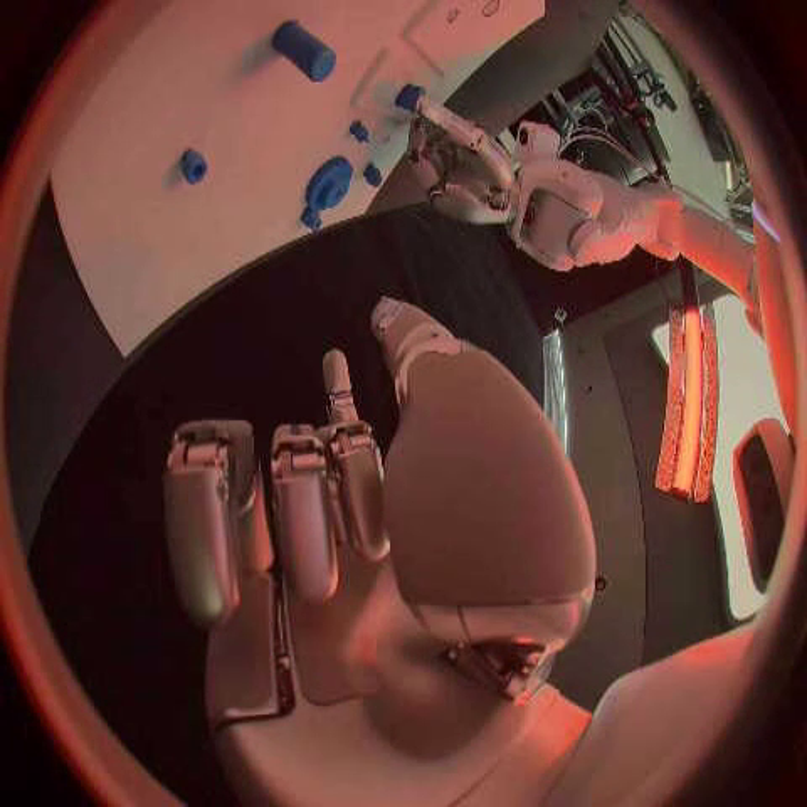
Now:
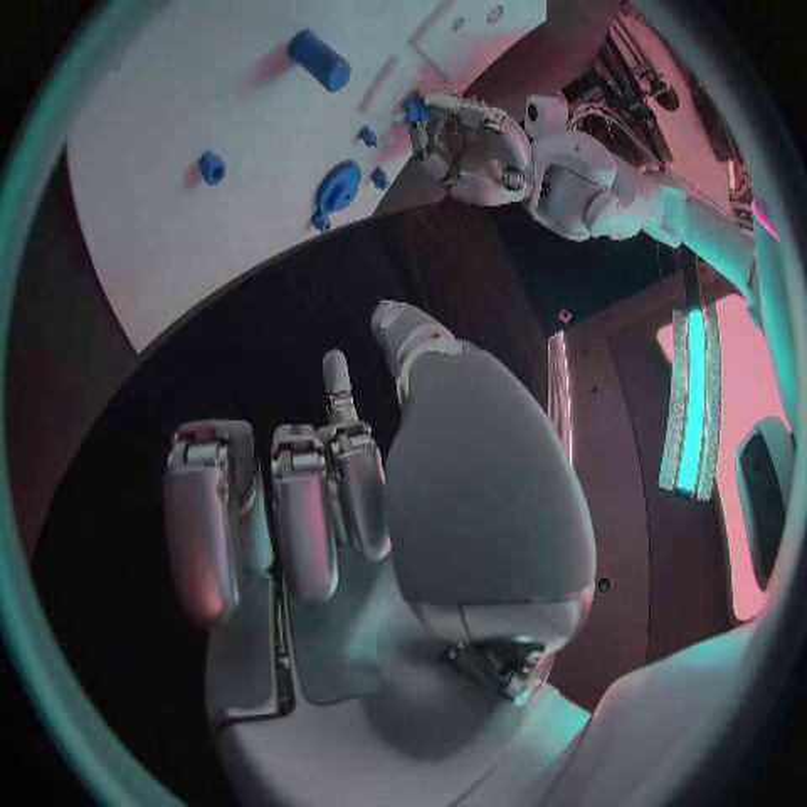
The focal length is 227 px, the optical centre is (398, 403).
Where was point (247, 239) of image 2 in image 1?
[235, 238]
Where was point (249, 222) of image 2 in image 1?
[236, 221]
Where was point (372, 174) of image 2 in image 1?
[364, 170]
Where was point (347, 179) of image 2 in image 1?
[338, 175]
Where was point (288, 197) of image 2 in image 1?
[276, 194]
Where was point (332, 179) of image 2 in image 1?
[322, 175]
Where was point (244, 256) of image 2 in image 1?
[232, 255]
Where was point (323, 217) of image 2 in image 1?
[314, 215]
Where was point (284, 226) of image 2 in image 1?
[274, 224]
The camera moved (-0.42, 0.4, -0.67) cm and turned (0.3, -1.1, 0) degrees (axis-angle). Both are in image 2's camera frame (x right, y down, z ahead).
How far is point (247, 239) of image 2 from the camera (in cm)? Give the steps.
Match in image 1: (235, 238)
Lens distortion: too large to triangulate
Estimated depth ≈ 17.2 cm
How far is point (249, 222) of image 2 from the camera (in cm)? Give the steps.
Match in image 1: (236, 221)
Lens distortion: too large to triangulate
Estimated depth ≈ 15.6 cm
